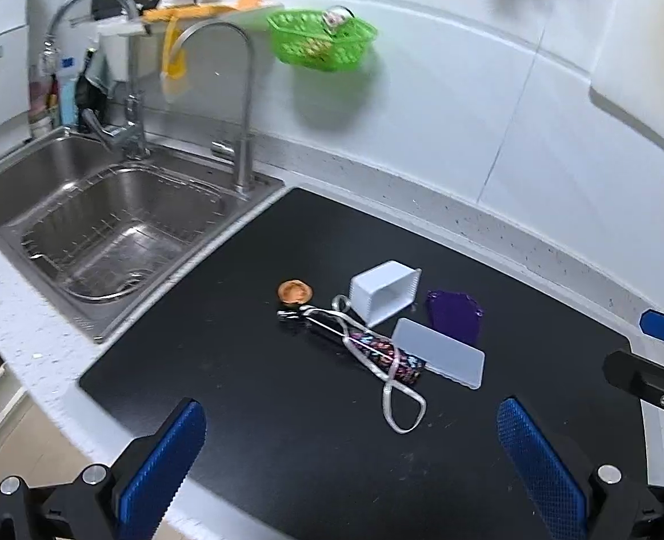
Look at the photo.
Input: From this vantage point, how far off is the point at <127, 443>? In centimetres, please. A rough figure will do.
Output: It's roughly 24cm from the lens.
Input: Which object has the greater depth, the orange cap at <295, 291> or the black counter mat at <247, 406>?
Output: My answer is the orange cap.
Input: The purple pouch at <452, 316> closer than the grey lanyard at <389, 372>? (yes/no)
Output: No
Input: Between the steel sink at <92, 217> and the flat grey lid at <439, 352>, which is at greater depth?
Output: The steel sink is the more distant one.
